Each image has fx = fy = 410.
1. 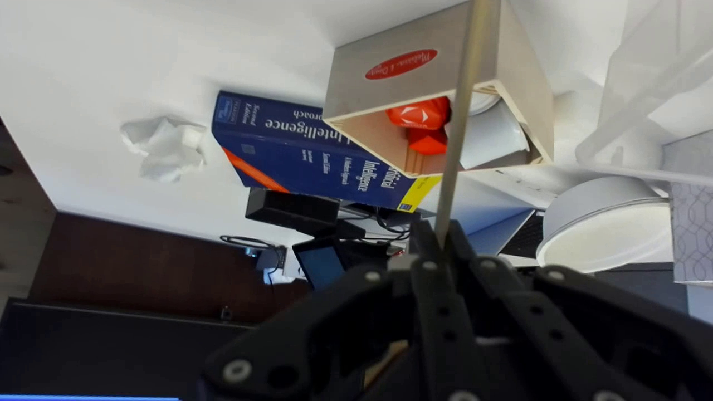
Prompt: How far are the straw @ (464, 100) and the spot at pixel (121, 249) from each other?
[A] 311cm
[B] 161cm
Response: B

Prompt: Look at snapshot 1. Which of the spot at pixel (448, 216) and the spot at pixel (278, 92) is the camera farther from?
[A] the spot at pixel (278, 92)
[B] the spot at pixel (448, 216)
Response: A

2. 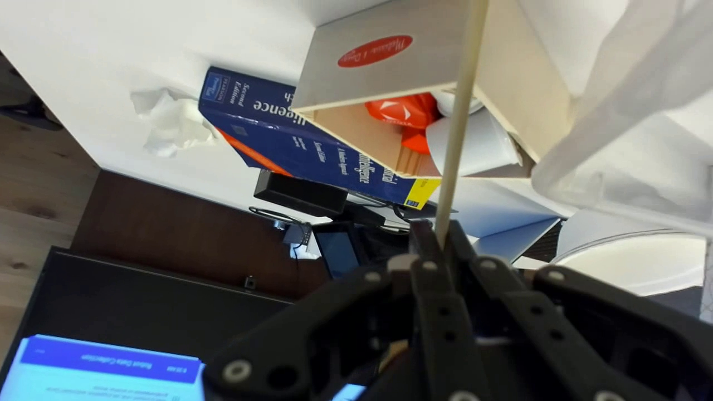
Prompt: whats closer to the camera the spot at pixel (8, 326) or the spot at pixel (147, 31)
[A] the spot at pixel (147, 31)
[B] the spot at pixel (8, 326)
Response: A

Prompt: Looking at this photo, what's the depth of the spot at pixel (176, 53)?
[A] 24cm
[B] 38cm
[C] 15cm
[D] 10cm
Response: B

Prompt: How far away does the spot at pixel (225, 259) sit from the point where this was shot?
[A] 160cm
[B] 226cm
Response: A

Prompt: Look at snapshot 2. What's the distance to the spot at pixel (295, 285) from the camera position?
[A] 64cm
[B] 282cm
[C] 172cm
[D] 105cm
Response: C

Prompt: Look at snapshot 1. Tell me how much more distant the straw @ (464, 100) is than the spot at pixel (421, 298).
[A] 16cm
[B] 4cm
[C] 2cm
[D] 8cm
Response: B

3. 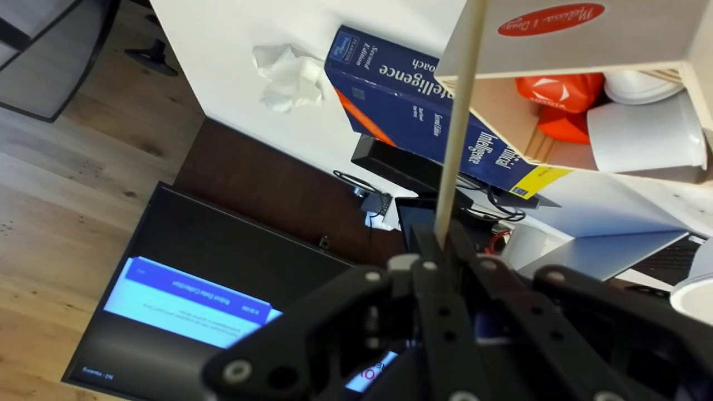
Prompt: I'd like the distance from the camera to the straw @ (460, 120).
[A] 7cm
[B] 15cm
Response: B

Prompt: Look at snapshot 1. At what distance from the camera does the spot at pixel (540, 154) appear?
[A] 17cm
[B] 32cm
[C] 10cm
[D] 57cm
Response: B

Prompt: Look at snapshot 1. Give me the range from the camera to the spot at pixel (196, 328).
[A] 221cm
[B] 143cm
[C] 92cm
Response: B

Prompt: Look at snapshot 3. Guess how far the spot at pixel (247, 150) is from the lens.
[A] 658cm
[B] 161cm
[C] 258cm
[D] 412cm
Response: B

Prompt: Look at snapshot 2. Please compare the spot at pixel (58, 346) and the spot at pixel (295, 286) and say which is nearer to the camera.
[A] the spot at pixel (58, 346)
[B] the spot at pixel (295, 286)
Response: A

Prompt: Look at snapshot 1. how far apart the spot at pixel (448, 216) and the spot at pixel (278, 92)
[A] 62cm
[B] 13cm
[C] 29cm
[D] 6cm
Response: C

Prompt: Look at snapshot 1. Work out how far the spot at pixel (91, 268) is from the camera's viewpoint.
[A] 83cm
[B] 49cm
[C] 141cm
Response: C

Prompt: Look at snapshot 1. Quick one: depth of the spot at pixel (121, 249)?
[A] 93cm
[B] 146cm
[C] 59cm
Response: B

